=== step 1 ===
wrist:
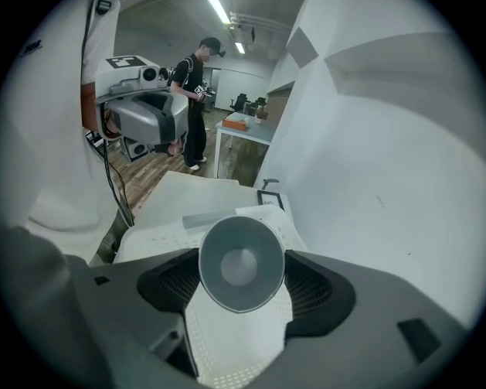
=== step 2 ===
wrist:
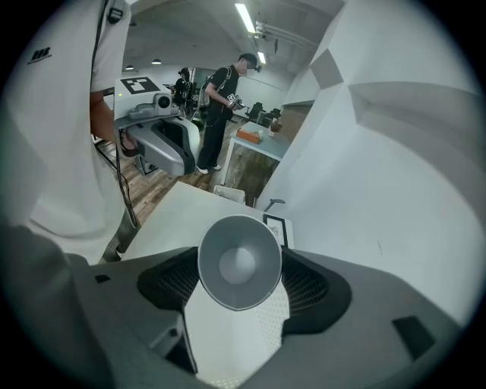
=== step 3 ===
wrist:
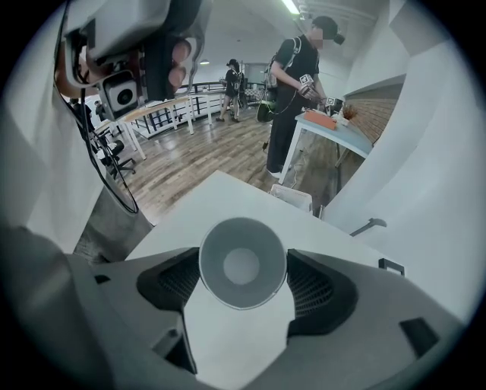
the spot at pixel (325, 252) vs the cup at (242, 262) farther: the spot at pixel (325, 252)
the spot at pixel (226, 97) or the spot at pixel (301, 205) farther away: the spot at pixel (226, 97)
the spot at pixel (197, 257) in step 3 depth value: 7.9 centimetres
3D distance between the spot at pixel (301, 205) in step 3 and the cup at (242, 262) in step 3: 104.5 centimetres
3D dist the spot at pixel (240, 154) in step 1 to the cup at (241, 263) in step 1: 248.6 centimetres
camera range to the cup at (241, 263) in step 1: 9.9 centimetres
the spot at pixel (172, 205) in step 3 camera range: 106.4 centimetres
